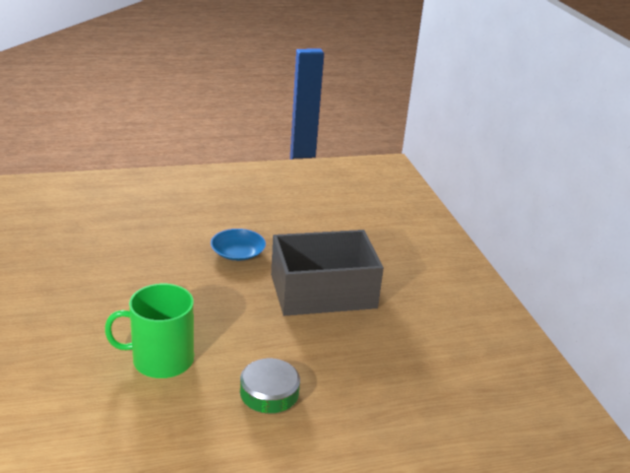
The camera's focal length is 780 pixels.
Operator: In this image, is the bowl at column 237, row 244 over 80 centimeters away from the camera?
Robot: Yes
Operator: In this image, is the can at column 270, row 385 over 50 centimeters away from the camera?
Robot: Yes
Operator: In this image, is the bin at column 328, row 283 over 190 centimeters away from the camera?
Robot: No
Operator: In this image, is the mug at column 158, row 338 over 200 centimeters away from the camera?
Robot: No
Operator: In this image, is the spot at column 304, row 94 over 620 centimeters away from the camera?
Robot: No
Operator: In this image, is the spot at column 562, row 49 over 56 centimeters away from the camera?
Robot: Yes
